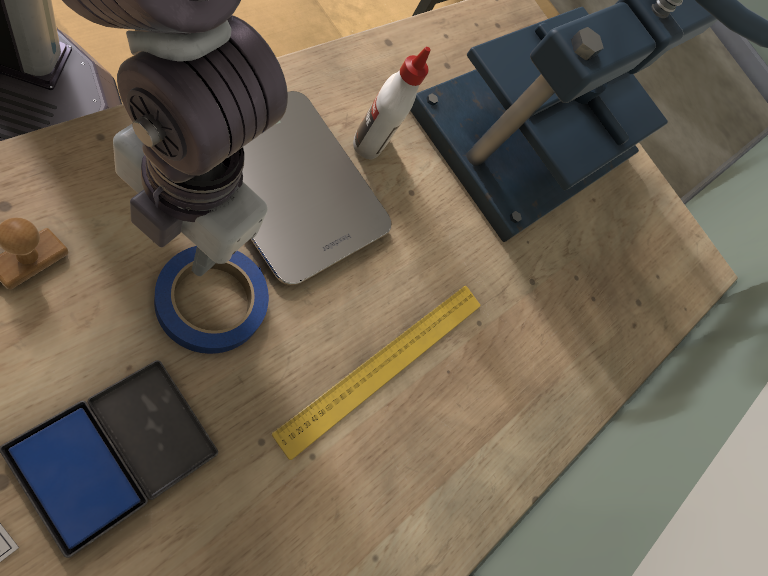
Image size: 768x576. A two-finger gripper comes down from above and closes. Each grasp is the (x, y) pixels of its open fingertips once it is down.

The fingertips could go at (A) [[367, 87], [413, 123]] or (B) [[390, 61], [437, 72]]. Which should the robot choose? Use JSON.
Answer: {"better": "B", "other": "misses"}

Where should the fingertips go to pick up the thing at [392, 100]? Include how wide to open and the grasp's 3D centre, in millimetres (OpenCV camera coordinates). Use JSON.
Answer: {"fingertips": [[392, 55], [434, 86]], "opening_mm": 56, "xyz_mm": [33, -241, 607]}

